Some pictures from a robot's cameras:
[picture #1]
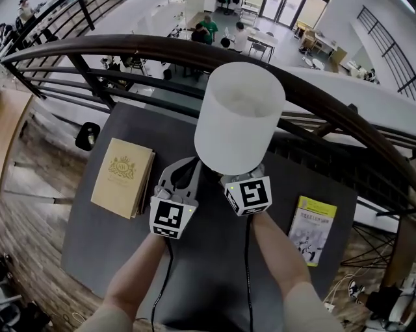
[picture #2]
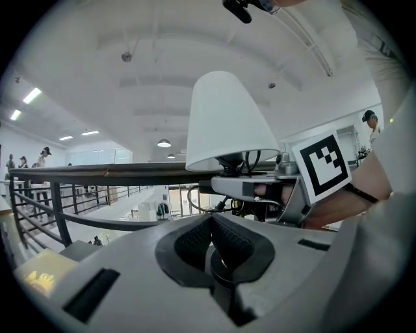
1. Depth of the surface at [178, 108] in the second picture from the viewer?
3.78 m.
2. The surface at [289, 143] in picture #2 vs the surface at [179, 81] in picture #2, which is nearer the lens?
The surface at [179, 81] in picture #2.
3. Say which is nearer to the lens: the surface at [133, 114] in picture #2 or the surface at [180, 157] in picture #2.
The surface at [133, 114] in picture #2.
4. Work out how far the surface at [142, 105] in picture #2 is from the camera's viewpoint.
3.19 m.
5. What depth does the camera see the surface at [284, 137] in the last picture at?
3.61 m.
